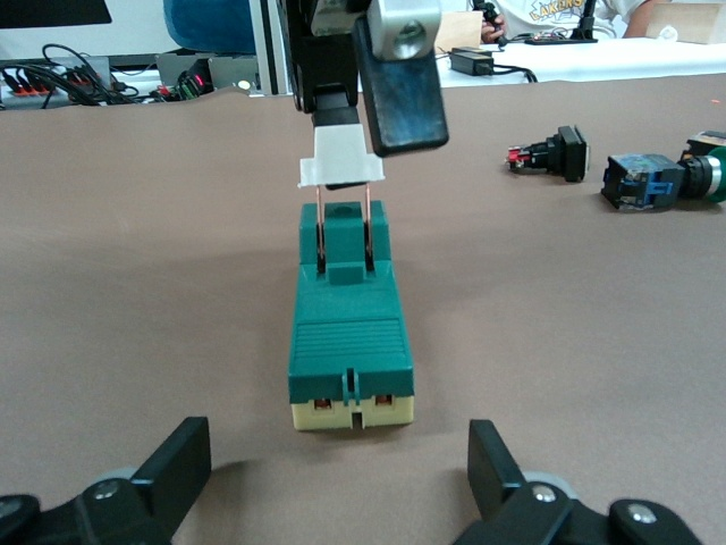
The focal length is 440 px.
> At which pixel can you see the load switch, and how far away, in centimeters? Don't guess: give "none" if it isn't shown.
<348, 329>, 16.5 cm
> How distant is the spot at pixel <238, 376> from the spot at pixel <352, 377>?
~6.2 cm
> Any idea how far the spot at pixel <666, 439> is from the spot at pixel <323, 397>?
~12.2 cm
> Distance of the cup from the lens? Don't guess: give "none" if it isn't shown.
none
